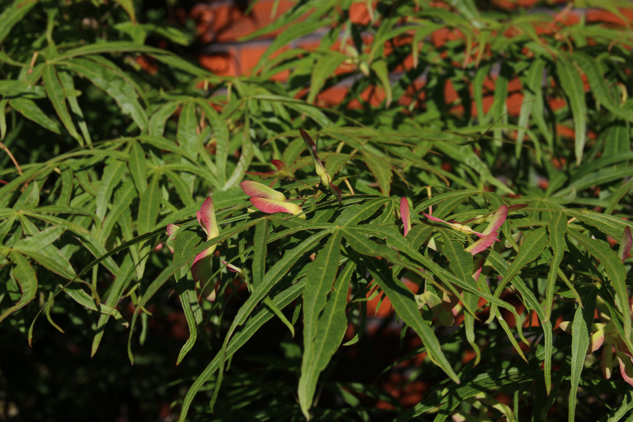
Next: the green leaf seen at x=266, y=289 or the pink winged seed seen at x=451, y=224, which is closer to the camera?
Closer: the green leaf
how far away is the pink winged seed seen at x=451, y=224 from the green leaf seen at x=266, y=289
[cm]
About 8.1 cm.
